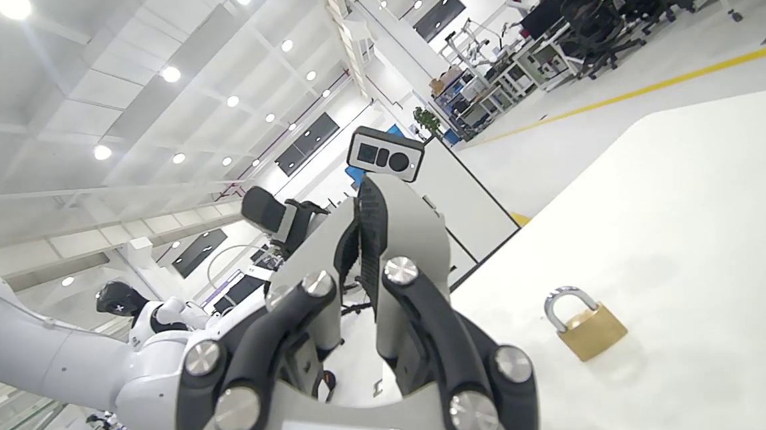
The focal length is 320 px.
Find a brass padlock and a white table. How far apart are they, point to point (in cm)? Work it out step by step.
Brass padlock: pixel (587, 329), depth ≈ 25.0 cm
White table: pixel (648, 180), depth ≈ 36.5 cm
Difference in the image plane ≈ 20.8 cm
Depth difference = 36.5 − 25.0 = 11.5 cm
Straight-line distance = √(difference in the image plane² + depth difference²) = √(20.8² + 11.5²) = 23.8 cm
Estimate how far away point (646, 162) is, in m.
0.395
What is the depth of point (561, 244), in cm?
40.9
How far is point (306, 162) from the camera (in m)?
6.046
